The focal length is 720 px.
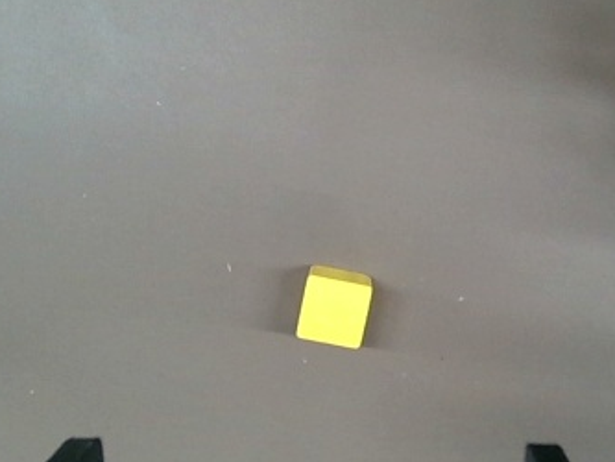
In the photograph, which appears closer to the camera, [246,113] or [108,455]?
[246,113]

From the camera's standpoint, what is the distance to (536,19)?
551 mm

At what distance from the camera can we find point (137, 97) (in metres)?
0.58

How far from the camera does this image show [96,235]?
597 millimetres

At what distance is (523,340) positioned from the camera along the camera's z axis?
586mm

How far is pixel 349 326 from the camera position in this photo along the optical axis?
542 mm

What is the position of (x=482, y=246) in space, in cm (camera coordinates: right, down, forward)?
(14.4, 1.3, 57.8)

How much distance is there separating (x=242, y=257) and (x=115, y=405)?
16.5 centimetres

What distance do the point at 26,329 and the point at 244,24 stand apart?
1.008ft

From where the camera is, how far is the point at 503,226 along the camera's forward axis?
574mm

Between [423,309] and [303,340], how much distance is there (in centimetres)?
10.2

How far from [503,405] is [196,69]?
37.4 centimetres

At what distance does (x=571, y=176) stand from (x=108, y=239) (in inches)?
15.00

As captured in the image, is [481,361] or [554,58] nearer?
[554,58]

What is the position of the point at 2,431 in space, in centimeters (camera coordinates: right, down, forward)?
(-25.3, 16.7, 62.5)

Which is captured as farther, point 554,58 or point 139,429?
point 139,429

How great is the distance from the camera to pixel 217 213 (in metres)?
0.59

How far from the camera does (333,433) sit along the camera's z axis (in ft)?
1.99

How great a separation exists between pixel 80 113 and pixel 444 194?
30.0cm

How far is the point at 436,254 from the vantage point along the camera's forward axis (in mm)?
581

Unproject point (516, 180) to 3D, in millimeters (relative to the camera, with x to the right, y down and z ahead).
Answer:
(170, -41, 569)
